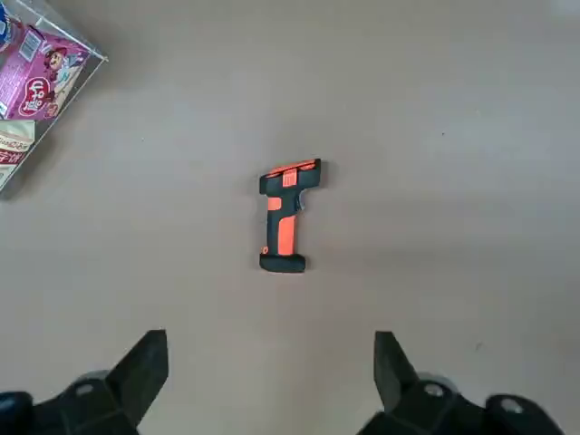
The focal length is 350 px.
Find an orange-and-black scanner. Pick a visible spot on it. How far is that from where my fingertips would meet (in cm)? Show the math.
Where the fingertips would meet: at (273, 336), depth ≈ 15.6 cm
Orange-and-black scanner: at (283, 185), depth ≈ 56.0 cm
Forward = object depth - fingertip depth = 56.0 - 15.6 = 40.4 cm
Right of the fingertips ≈ -0.5 cm
Down from the fingertips ≈ -11.0 cm
Total distance = √(forward² + right² + down²) = √(40.4² + (-0.5)² + (-11.0)²) = 41.9 cm
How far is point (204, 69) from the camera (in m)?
0.577
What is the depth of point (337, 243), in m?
0.619
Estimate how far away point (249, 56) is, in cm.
57.3
